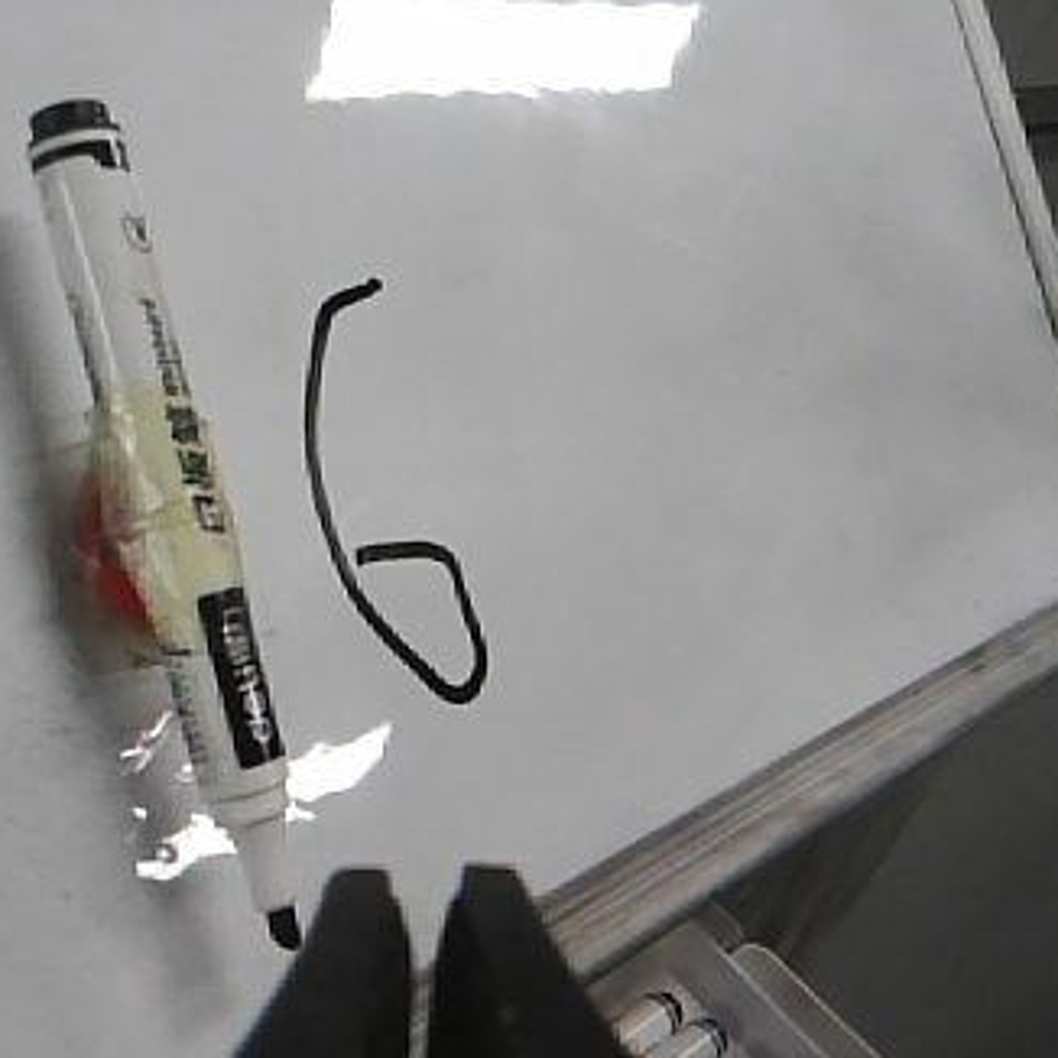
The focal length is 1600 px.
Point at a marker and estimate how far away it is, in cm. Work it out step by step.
Position in the image: (163, 520)
Edge pixels: (67, 101), (234, 842)
Span in pixels = √((234 - 67)² + (842 - 101)²) = 760 px
True span ≈ 11.9 cm
Depth = focal length × true span / span in pixels = 1600 × 11.9 / 760 = 25.1 cm
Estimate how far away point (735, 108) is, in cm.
44.1
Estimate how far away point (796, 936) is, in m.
0.714
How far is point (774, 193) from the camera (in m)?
0.448
